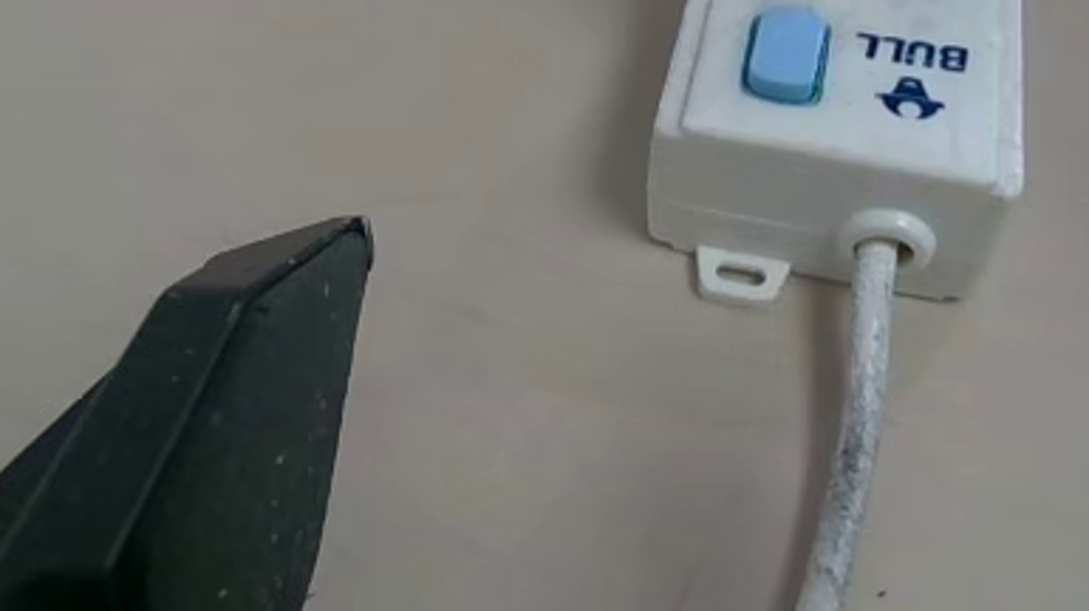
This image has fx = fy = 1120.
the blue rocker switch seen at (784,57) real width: 12 millimetres
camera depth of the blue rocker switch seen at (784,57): 175 millimetres
